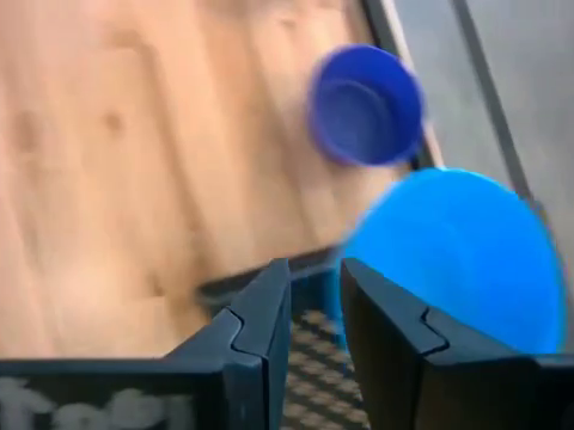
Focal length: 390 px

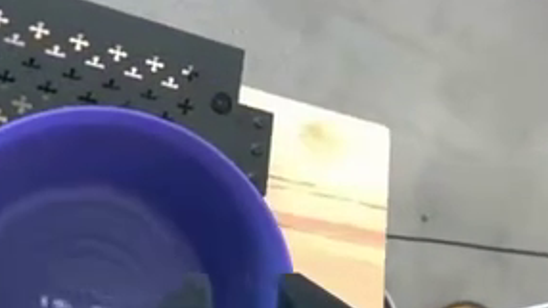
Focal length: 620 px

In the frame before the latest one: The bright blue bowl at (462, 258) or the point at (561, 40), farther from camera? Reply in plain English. The point at (561, 40) is the farther one.
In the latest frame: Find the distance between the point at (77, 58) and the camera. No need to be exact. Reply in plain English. 246 mm from the camera.
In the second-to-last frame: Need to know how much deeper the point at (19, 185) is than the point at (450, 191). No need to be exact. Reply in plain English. Just about 113 mm.
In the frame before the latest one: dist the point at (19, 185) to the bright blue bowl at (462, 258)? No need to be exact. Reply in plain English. Around 326 mm.
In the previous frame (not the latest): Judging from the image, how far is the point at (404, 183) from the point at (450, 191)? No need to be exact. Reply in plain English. Roughly 35 mm in a straight line.
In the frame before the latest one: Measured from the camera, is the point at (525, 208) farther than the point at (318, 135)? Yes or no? no
